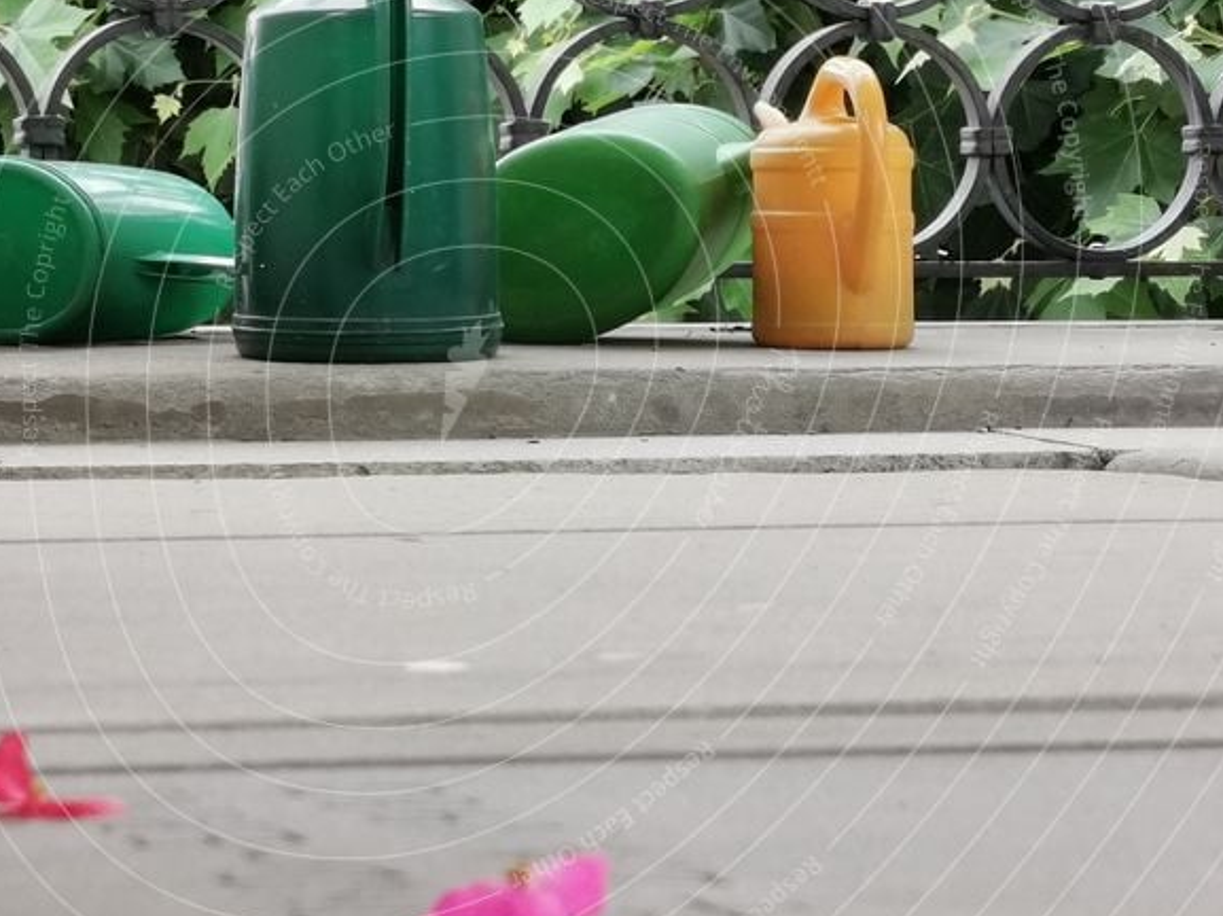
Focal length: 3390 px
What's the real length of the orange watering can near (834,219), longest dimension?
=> Roughly 0.24 m at its longest.
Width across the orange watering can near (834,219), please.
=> The orange watering can near (834,219): about 0.13 m.
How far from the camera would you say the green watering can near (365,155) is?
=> Maybe 2.59 m.
